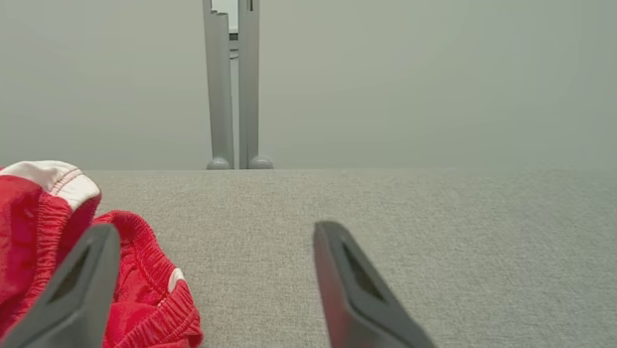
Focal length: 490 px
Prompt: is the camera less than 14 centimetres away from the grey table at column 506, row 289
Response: No

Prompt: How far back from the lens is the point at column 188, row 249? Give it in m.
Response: Approximately 0.334 metres.

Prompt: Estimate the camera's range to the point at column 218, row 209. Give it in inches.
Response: Approximately 15.4 inches.

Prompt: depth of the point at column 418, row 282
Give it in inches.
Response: Estimated at 12.8 inches.

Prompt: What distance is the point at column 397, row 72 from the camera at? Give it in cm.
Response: I'd estimate 77.6 centimetres.

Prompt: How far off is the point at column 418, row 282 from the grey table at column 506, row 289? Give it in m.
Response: It comes to 0.051 metres.

